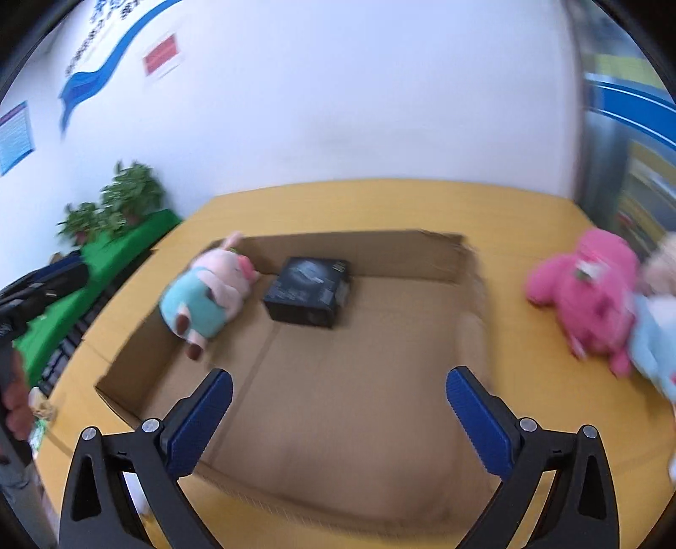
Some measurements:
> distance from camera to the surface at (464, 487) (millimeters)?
The surface at (464, 487) sits about 151 mm away.
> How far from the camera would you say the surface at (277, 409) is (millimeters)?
Its depth is about 265 mm.
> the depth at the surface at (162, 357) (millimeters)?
Depth: 327 mm.
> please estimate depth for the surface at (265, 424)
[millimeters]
253 mm or so.
